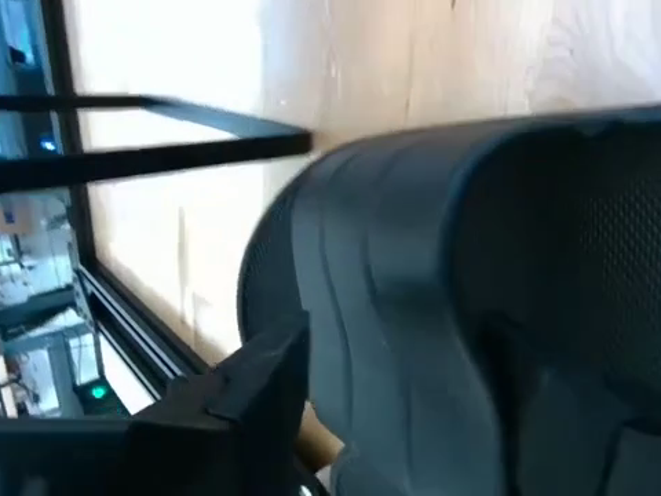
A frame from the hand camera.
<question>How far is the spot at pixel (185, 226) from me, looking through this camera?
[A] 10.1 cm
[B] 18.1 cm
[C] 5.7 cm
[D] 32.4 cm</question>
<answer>D</answer>
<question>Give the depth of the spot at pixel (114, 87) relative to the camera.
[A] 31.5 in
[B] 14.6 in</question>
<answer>B</answer>
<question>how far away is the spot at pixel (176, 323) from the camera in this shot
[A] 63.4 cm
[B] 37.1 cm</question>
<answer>B</answer>
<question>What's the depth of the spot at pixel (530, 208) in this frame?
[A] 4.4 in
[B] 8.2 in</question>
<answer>A</answer>
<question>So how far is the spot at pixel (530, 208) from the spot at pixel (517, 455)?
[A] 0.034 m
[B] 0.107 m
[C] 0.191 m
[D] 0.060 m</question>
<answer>D</answer>
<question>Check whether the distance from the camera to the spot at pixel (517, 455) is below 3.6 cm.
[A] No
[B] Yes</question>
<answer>A</answer>
